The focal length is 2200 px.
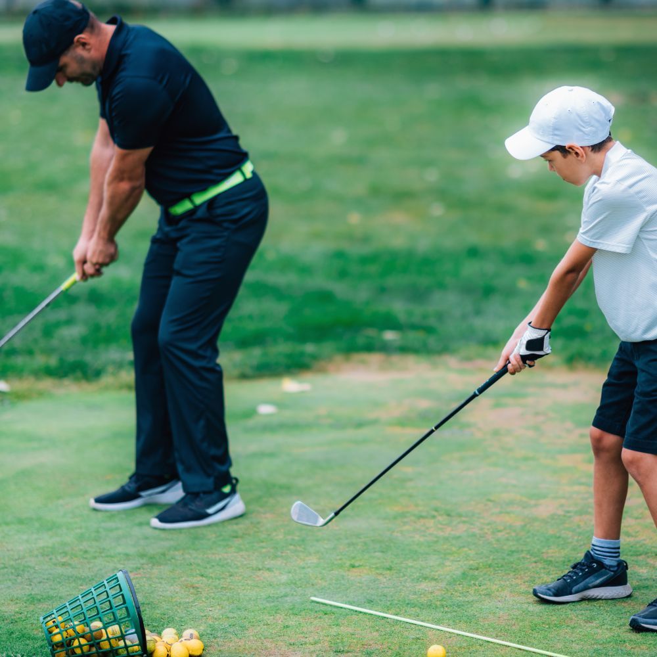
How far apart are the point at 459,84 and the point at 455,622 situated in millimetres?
29417

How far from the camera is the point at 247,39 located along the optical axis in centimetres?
4569

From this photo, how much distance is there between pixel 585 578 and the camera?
7.62m

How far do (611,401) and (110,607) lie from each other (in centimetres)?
201

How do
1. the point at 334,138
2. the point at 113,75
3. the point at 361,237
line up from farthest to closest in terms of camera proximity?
the point at 334,138
the point at 361,237
the point at 113,75

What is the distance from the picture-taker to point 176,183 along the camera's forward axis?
9.17 meters

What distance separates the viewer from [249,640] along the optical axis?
6.95 metres

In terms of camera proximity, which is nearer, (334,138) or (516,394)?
(516,394)

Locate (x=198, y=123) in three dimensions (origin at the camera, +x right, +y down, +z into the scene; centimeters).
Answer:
(-54, -85, 913)

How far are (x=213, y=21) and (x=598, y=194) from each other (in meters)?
51.3

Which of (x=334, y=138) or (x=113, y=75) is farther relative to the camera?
(x=334, y=138)

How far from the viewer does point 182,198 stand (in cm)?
924

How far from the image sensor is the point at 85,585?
7.79 metres

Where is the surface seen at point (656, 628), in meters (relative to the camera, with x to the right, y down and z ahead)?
(1.04, 0.95, 6.98)

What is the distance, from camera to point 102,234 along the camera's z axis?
30.4 ft

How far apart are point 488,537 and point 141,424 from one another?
1.87 meters

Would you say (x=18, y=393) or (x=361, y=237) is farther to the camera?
(x=361, y=237)

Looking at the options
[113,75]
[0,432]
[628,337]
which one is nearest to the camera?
[628,337]

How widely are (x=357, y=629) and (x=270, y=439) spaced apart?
166 inches

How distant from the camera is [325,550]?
27.7ft

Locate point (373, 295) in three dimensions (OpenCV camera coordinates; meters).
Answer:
(0.37, -0.27, 18.03)

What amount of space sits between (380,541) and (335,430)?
296 cm

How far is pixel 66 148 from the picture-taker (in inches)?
1091
